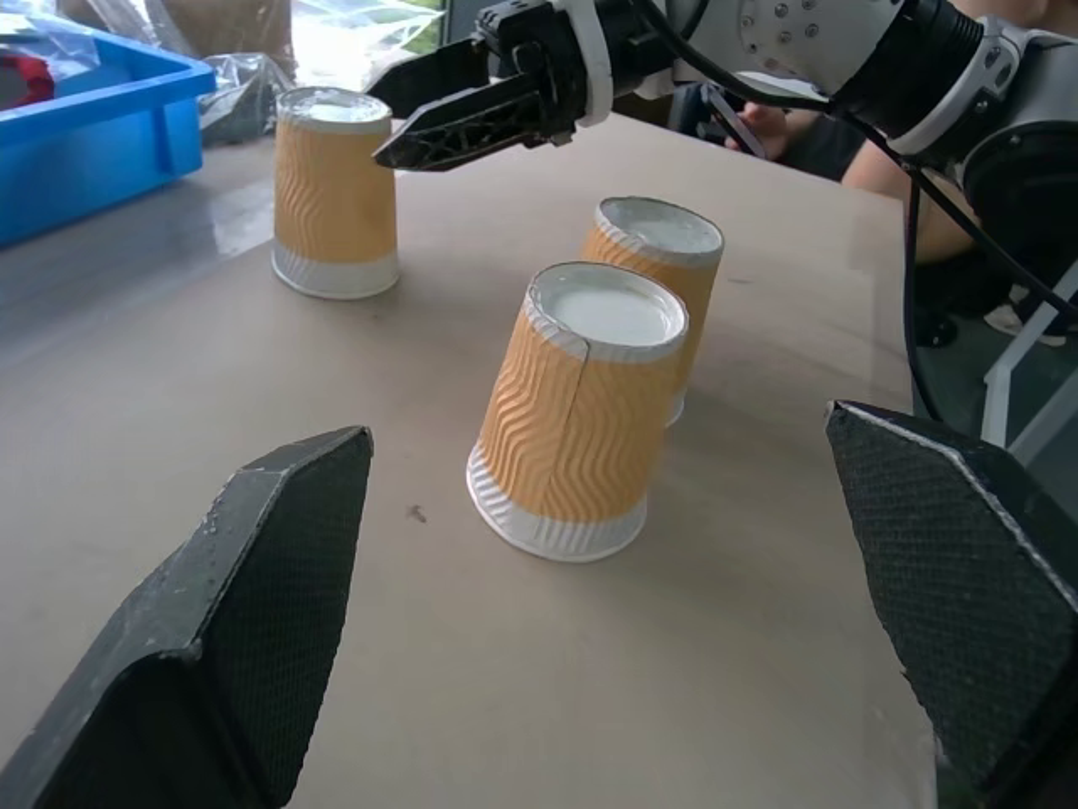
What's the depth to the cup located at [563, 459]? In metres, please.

0.213 m.

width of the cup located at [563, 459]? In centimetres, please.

5.8 cm.

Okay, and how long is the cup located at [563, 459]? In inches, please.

4.0 in.

